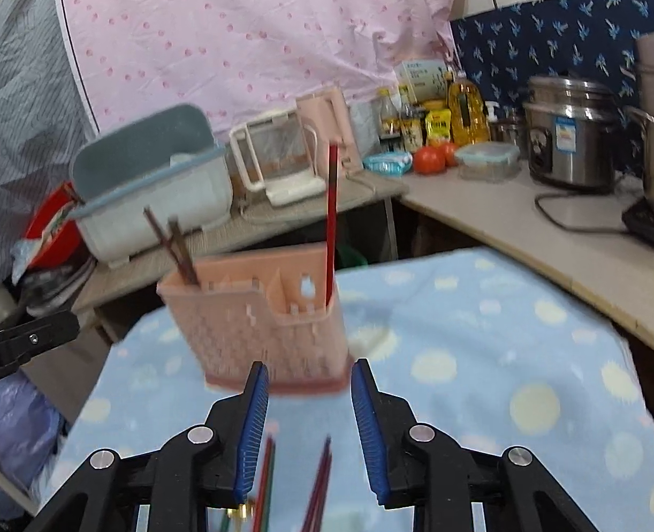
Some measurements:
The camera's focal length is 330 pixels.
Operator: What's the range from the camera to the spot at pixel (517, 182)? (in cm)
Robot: I'd say 70.4 cm.
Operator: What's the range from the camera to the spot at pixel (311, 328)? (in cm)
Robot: I'd say 30.3 cm.
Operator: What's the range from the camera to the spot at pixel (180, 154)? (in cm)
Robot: I'd say 81.3 cm.
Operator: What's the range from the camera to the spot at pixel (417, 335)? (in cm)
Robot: I'd say 38.8 cm.
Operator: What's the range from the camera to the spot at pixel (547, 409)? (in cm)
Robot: I'd say 24.4 cm.
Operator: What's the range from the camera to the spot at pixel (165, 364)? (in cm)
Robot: I'd say 43.2 cm.
